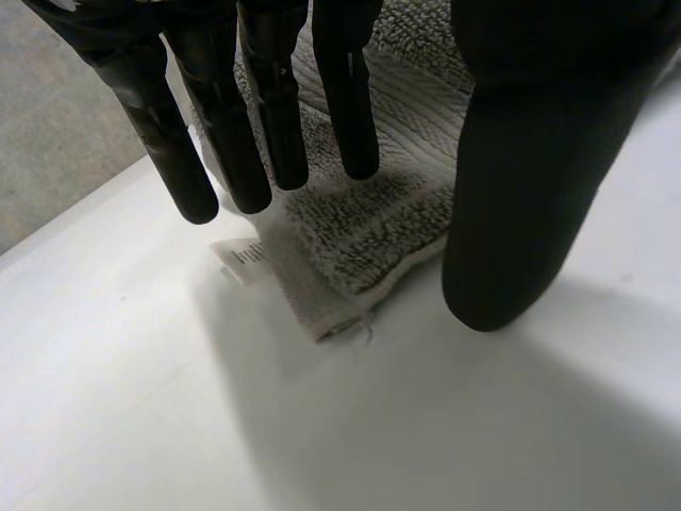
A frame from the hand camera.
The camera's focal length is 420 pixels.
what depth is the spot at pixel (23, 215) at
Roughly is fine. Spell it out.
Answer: five hundred sixty-three millimetres
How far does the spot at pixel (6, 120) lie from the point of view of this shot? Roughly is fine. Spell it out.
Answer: five hundred twenty-three millimetres
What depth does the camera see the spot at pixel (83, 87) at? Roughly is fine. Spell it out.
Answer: five hundred forty-seven millimetres
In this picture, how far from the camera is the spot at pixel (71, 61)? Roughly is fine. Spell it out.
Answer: five hundred thirty-three millimetres
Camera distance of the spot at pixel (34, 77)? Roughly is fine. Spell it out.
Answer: five hundred twenty-one millimetres
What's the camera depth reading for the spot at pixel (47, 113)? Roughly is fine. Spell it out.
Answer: five hundred thirty-nine millimetres
